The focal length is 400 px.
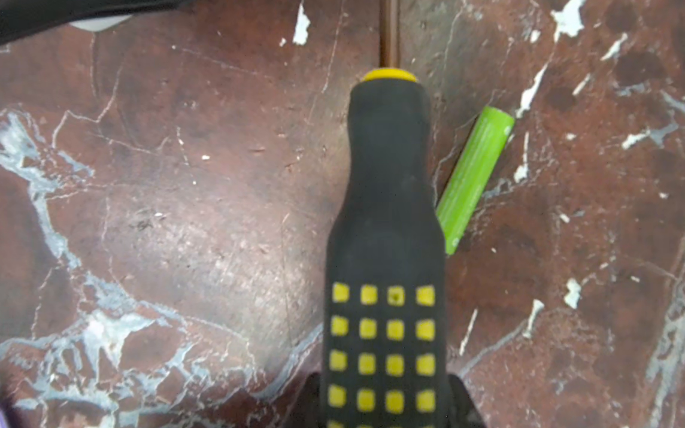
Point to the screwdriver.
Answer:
(381, 204)

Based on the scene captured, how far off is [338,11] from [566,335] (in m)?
0.122

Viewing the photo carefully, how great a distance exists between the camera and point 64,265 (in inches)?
5.71

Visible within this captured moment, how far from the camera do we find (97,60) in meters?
0.131

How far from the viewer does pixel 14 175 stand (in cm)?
14.1

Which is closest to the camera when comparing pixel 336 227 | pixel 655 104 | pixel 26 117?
pixel 336 227

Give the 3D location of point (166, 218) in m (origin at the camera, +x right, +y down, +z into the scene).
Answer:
(-0.056, 0.000, 0.138)

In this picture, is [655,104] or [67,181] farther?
[67,181]

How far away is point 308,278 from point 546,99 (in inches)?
3.66

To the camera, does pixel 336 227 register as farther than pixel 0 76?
No

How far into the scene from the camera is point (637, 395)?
13.3cm

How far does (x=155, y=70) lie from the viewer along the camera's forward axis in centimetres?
13.0

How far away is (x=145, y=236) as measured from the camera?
0.460ft

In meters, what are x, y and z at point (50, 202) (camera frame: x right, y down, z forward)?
(-0.094, -0.005, 0.141)

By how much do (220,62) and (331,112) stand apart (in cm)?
3.8

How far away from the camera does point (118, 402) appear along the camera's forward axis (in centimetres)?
15.2

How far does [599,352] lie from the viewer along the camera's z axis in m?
0.132

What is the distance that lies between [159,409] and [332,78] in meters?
0.119
